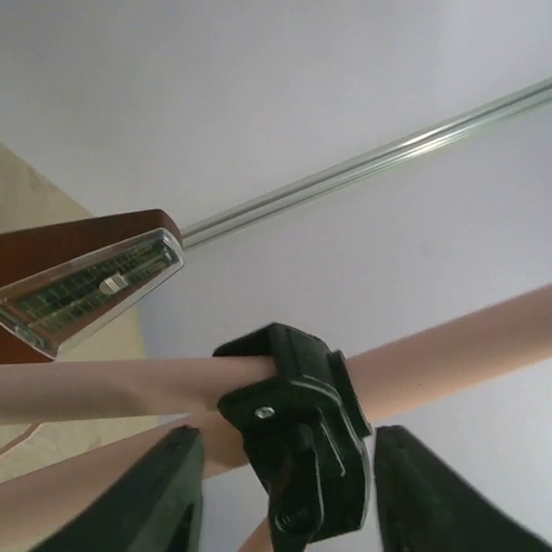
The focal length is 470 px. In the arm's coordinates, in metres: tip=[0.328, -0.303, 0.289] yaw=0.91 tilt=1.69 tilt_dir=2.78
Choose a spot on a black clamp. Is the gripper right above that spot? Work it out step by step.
Black clamp: pixel (298, 434)
Spot straight below the gripper: (287, 451)
Error right in the image ≈ 0.005 m
Error up in the image ≈ 0.016 m
Image right, in the arm's axes = (cos(yaw), sin(yaw)) = (cos(0.91), sin(0.91)) = (0.614, 0.790)
Image up, in the arm's axes = (-sin(yaw), cos(yaw)) = (-0.790, 0.614)
Move = error right · image right + error up · image up = 0.005 · (0.614, 0.790) + 0.016 · (-0.790, 0.614) = (-0.010, 0.014) m
Target = tip + move = (0.328, -0.303) + (-0.010, 0.014) = (0.318, -0.289) m
Length of the move = √((-0.010)² + 0.014²) = 0.017 m
Lined up (within 0.02 m)? 0.017 < 0.02, so yes
